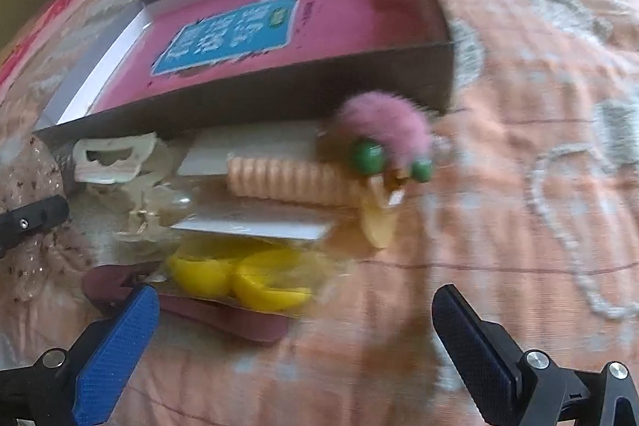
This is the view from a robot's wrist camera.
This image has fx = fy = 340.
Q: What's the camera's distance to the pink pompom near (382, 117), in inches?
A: 4.9
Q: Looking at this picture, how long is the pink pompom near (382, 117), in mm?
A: 39
